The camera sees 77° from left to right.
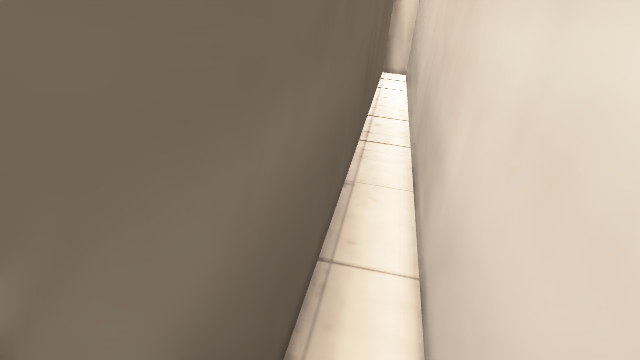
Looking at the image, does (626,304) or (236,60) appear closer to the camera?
(626,304)

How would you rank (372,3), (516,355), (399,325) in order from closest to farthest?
(516,355), (399,325), (372,3)

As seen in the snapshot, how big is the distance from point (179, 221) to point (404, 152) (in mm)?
1022

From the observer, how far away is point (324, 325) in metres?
0.478

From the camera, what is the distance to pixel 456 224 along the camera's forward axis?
0.400 meters

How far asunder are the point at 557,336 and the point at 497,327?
75 millimetres

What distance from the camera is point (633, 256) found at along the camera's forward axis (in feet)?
0.432

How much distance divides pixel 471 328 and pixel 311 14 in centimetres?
25.4

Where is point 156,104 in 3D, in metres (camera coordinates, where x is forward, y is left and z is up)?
(0.112, 0.046, 0.021)

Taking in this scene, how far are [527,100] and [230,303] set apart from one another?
218 mm

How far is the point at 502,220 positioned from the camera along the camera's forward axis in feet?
0.871

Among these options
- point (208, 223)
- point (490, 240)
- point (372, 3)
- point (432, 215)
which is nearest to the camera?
point (208, 223)

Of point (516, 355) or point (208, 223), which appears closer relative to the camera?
point (208, 223)

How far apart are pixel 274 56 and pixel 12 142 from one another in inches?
6.25

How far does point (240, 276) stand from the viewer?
0.721 ft

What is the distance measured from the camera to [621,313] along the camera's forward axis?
0.436ft

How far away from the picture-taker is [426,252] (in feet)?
1.826

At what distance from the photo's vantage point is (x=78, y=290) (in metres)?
0.093

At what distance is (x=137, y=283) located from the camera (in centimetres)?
11.8

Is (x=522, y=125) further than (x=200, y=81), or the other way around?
(x=522, y=125)

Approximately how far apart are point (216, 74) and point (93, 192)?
0.070 meters

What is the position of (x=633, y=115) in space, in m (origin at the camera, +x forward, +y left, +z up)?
(0.144, -0.113, 0.023)

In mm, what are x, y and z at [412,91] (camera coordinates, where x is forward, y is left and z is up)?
(1532, -352, 337)
